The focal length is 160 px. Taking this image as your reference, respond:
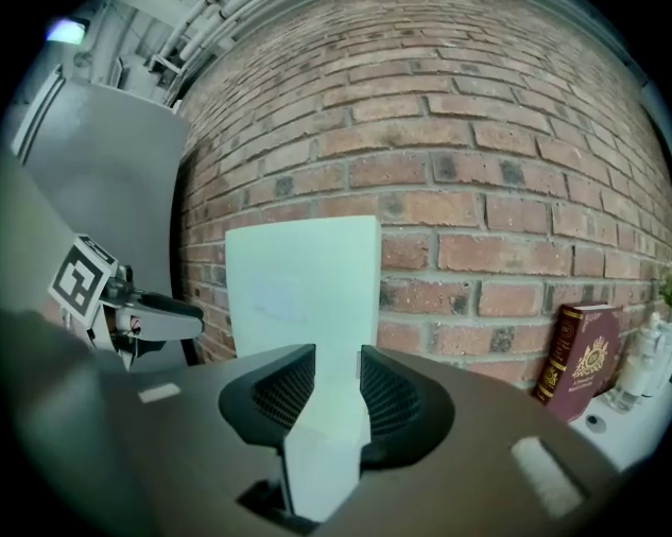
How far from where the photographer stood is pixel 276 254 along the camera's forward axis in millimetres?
189

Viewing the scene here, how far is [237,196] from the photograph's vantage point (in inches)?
12.23

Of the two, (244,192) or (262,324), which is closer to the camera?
(262,324)

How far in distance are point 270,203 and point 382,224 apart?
0.207 metres

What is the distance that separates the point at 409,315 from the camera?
7.91 inches

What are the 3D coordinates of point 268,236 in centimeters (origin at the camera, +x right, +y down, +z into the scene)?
(-8.8, -4.2, 19.6)

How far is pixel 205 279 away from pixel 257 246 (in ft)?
1.085

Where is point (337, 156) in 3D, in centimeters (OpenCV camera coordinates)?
(0.1, -17.5, 22.0)

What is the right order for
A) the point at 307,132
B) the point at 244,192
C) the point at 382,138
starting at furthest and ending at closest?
1. the point at 244,192
2. the point at 307,132
3. the point at 382,138

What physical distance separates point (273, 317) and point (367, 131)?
0.307 m

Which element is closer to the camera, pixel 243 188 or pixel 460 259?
pixel 460 259

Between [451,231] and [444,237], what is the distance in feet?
0.040

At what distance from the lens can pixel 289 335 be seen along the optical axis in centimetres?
19.5

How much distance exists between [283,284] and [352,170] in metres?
0.188

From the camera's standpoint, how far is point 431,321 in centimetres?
19.0

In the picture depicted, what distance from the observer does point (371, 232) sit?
0.155 meters

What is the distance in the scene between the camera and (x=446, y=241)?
17.7 cm

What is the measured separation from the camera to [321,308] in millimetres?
175

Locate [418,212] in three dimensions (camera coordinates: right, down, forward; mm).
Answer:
(107, -72, 187)

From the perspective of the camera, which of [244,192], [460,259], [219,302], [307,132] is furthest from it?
[219,302]

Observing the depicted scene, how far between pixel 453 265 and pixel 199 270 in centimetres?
60.5

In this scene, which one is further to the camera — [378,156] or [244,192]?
[244,192]

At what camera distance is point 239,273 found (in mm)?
225
